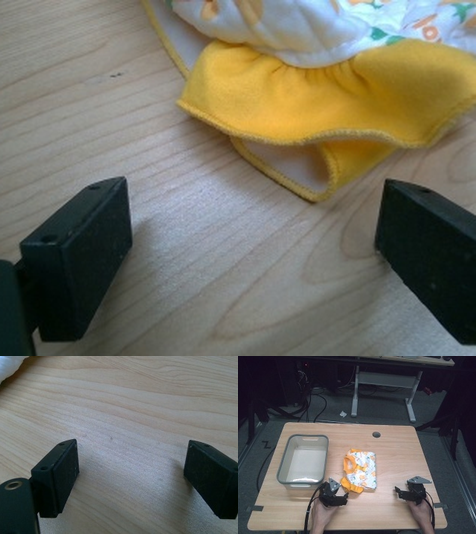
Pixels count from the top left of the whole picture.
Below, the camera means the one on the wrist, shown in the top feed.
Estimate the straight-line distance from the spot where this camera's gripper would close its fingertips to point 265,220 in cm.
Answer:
1.0

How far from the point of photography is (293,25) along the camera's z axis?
99 mm

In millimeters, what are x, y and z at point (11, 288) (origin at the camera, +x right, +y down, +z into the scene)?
(-38, 19, 52)

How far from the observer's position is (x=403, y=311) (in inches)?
3.80

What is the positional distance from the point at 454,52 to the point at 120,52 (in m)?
0.12

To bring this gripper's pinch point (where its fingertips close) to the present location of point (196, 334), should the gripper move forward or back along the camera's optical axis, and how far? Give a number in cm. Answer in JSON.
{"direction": "back", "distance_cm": 2.4}

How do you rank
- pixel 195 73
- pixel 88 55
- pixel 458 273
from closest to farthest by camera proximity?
1. pixel 458 273
2. pixel 195 73
3. pixel 88 55

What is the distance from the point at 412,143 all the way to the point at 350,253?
1.51 inches

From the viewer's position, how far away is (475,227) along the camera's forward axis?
0.07 meters

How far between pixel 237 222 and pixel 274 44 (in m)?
0.06

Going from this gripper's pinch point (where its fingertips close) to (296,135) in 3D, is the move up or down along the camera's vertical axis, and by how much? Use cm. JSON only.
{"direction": "up", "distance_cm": 2.1}

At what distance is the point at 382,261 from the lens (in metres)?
0.10

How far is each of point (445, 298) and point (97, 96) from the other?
0.13 meters

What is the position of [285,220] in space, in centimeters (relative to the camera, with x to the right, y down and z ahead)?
(1.5, 1.4, 10.7)

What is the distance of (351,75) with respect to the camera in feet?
0.34

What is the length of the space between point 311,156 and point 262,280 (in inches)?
1.72

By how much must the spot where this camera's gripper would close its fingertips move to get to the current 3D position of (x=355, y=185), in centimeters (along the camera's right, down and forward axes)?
(3.6, -0.5, 0.1)

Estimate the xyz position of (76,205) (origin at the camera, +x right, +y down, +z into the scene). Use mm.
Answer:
(-36, 6, 71)

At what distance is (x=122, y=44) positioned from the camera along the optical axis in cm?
14.3

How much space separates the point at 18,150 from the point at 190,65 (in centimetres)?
7.4

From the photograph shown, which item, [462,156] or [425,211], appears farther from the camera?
[462,156]

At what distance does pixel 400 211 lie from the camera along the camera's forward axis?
0.271 ft

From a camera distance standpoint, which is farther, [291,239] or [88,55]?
[88,55]

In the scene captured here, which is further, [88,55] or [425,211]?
[88,55]

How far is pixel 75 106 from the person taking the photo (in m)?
0.12

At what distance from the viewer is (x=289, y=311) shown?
9.5 centimetres

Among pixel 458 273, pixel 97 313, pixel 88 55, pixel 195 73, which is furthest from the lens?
pixel 88 55
